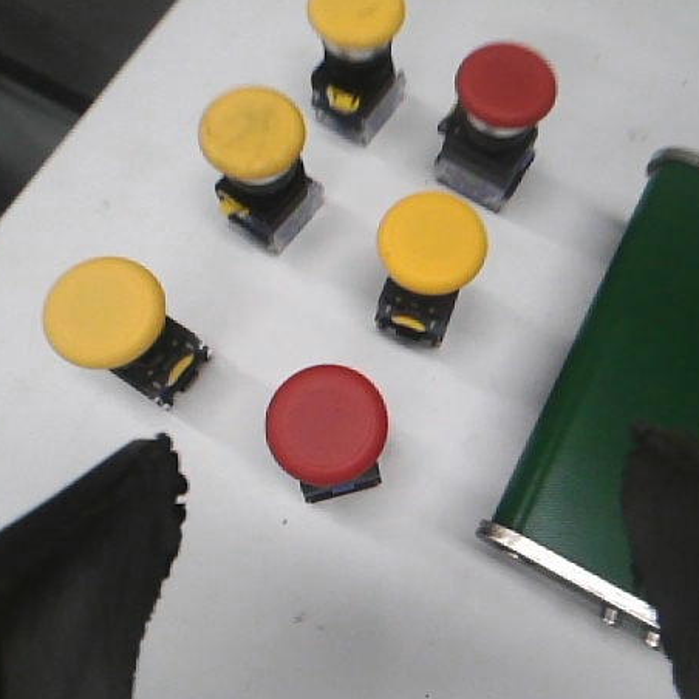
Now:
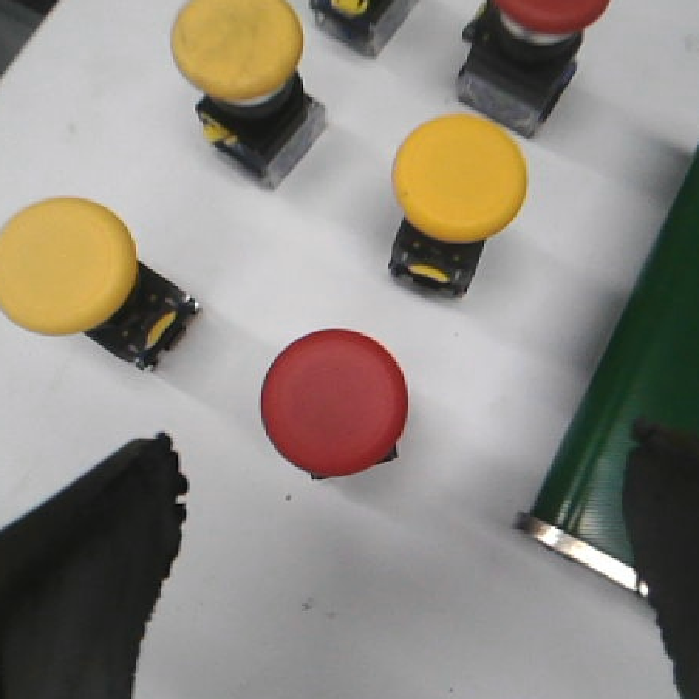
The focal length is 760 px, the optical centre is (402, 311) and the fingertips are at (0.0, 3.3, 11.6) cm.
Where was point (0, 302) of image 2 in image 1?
[51, 340]
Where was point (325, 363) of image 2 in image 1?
[320, 390]
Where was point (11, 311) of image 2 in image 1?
[60, 347]
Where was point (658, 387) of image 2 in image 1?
[595, 414]
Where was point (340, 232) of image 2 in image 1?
[334, 291]
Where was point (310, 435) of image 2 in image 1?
[305, 449]
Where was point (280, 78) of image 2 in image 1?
[287, 162]
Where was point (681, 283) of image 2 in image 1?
[611, 327]
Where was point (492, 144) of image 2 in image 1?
[460, 214]
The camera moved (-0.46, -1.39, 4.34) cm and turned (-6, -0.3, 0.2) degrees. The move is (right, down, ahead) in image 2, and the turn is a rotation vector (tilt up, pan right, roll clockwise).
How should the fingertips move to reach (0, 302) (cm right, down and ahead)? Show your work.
In image 1: (51, 340)
Lens distortion: small
Without the rotation = (51, 340) rotated by (6, 0.3, -0.2) degrees = (55, 262)
Shift in x = 55 - 0 = 55 px
Pixels from centre = 55 - 402 = -347 px
Depth = (focal length · move right - pixels from centre · move ahead) / shift = (760 · (-0.46) - (-347) · 4.34) / 55 = (-349.6 - (-1505.98)) / 55 = 1156.38 / 55 = 21.0 cm
Right of the camera ≈ -10.9 cm
Down from the camera ≈ -0.3 cm
From the fingertips = (right, down, depth) - fingertips = (-10.9, -0.3, 21.0) - (0.0, 3.3, 11.6) = (-10.9, -3.6, 9.4) cm
If I closed now, would that point be between the fingertips? no
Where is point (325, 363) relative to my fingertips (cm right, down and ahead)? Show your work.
In image 1: (320, 390)
Lens distortion: small
Without the rotation = (320, 390) rotated by (6, 0.3, -0.2) degrees = (325, 310)
Shift in y = 310 - 363 = -53 px
Pixels from centre = 310 - 311 = -1 px
Depth = (focal length · move down - pixels from centre · move ahead) / shift = (760 · (-1.39) - (-1) · 4.34) / (-53) = (-1056.4 - (-4.34)) / (-53) = -1052.06 / (-53) = 19.9 cm
Right of the camera = (x - centre x) · depth / focal length = (325 - 402) · 19.9 / 760 = -2.0 cm
Down from the camera = (y - centre y) · depth / focal length = (363 - 311) · 19.9 / 760 = 1.4 cm
From the fingertips = (right, down, depth) - fingertips = (-2.0, 1.4, 19.9) - (0.0, 3.3, 11.6) = (-2.0, -1.9, 8.3) cm
If I closed now, would that point be between the fingertips? no
